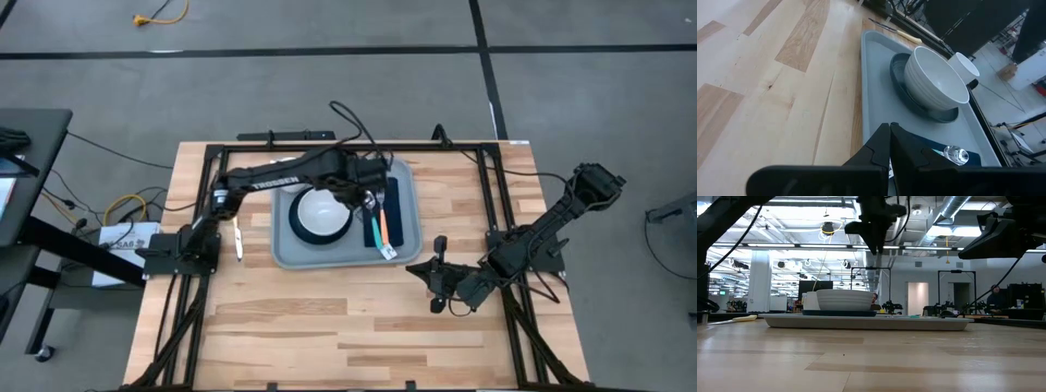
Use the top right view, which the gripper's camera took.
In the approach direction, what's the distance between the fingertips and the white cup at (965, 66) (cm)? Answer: 35 cm
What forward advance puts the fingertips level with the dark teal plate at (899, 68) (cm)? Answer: 30 cm
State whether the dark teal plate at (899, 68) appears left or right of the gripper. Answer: right
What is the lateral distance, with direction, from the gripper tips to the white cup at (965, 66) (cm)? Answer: right: 23 cm
